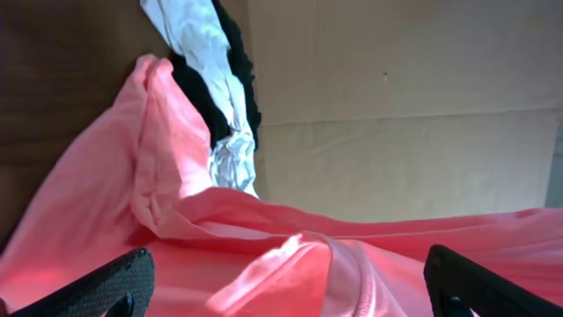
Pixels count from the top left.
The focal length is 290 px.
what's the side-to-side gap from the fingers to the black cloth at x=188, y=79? Left by 0.150 meters
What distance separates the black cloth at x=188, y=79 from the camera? 0.448 meters
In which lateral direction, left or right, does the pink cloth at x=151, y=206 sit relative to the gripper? Left
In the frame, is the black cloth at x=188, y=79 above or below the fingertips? Above
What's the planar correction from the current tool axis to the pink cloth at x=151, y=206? Left by 0.158 meters, down by 0.129 meters
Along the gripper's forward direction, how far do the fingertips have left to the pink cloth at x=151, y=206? 0.209 meters
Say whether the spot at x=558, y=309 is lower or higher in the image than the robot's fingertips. Lower
